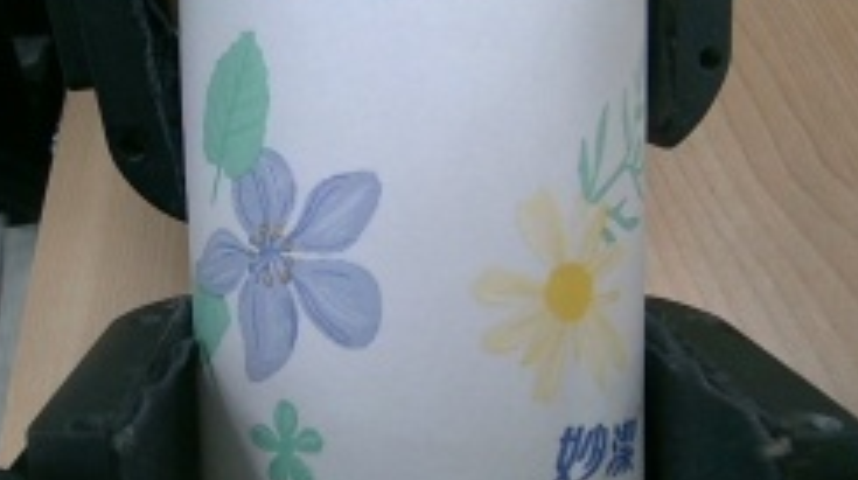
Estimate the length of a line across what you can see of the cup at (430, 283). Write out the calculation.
True size ~ 4.7 cm
Endpoints: (194, 283), (642, 283)
Apparent size = 642 - 194 = 448 px
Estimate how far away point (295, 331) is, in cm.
7.3
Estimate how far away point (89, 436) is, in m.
0.06
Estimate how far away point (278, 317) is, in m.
0.07
